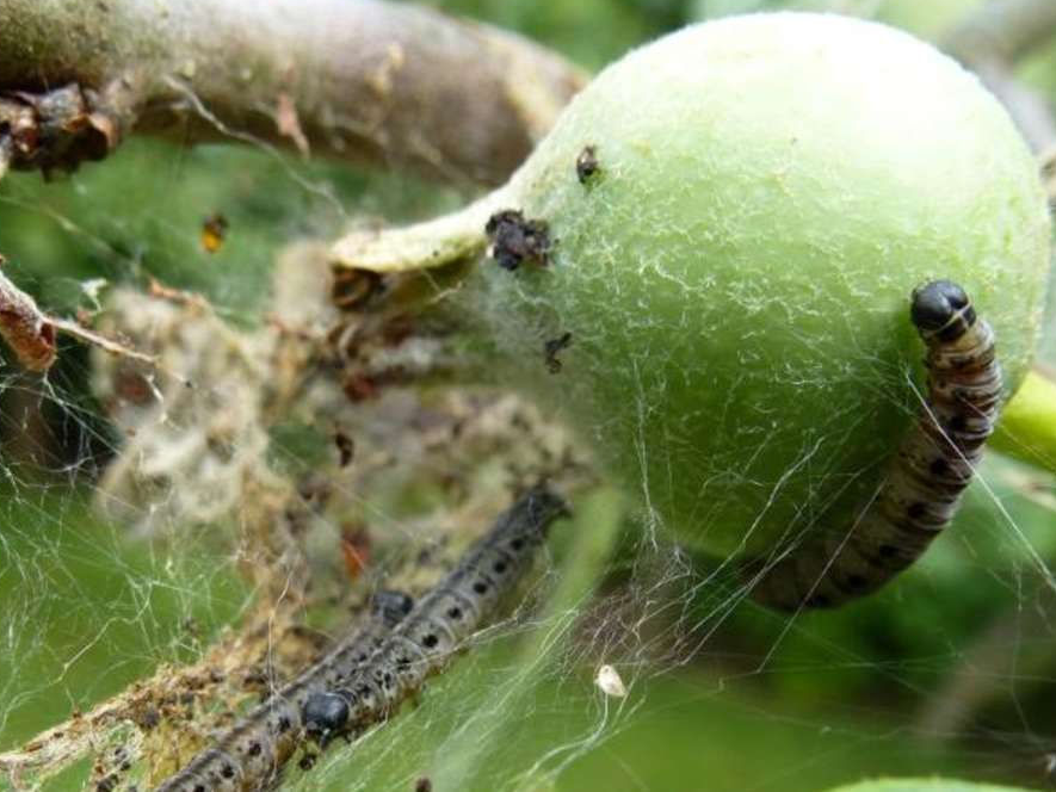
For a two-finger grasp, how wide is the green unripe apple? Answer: ~26 millimeters
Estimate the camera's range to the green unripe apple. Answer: ~96 millimeters
